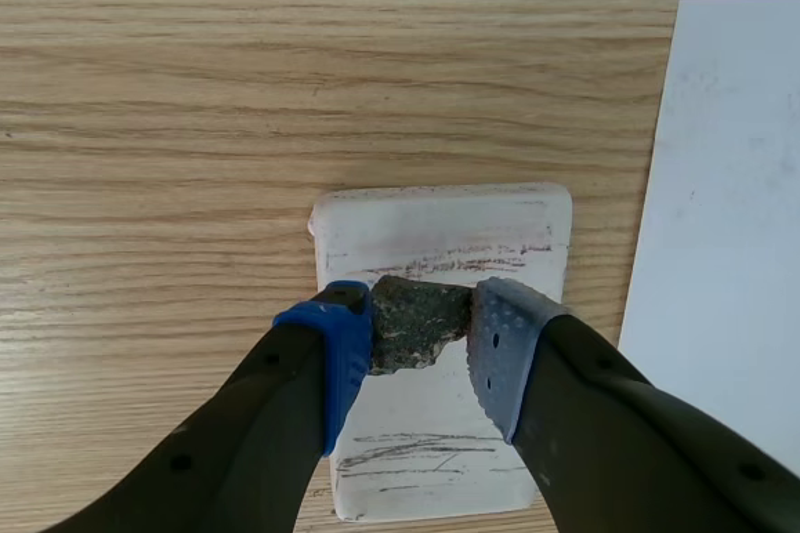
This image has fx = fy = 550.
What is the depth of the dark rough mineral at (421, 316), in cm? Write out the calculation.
True size ≈ 2.2 cm
Edge pixels: (421, 282), (421, 367)
Apparent size = 367 − 282 = 85 px
Depth = focal length × true size ÷ apparent size = 550 × 2.2 ÷ 85 = 14.2 cm
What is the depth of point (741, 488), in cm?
6.5
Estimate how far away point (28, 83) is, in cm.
11.5
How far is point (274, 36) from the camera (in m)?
0.12
